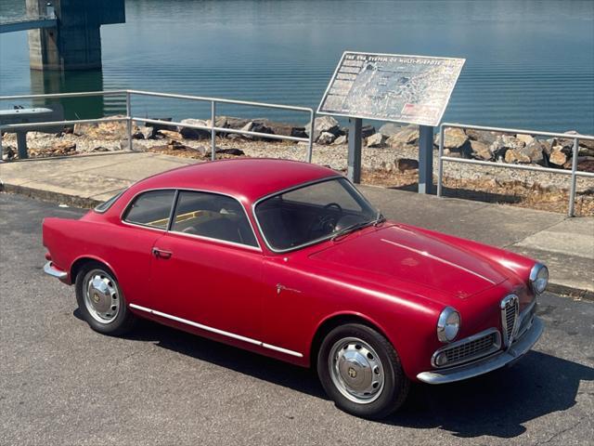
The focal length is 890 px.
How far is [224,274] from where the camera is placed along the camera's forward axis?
6.01 metres

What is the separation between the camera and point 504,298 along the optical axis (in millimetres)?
5520

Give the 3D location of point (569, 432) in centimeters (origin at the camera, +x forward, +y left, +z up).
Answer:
(533, -163, -125)

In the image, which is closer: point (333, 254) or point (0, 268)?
point (333, 254)

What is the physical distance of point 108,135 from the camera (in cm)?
2203

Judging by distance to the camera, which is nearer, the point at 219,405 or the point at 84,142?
the point at 219,405

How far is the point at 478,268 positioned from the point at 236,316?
164cm

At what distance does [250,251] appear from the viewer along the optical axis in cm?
597

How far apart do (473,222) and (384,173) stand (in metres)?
4.40

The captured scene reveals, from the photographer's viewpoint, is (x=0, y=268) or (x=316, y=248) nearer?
(x=316, y=248)

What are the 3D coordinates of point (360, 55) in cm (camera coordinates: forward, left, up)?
(1250, -89, 235)

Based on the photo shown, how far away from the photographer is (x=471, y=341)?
5.31 m

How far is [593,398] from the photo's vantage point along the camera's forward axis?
19.2ft

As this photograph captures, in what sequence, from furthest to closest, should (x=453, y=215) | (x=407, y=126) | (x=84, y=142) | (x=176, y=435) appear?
(x=407, y=126), (x=84, y=142), (x=453, y=215), (x=176, y=435)

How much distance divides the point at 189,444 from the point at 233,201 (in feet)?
5.72

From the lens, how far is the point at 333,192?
21.2 feet

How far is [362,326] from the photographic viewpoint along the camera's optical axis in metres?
5.36

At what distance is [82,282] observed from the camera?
6977 millimetres

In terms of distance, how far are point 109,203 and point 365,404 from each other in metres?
2.78

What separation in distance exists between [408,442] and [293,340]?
100 cm

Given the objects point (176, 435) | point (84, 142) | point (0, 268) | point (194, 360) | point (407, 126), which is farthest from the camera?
point (407, 126)

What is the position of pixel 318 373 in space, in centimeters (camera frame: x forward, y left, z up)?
(561, -14, -94)

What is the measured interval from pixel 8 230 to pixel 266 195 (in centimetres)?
522
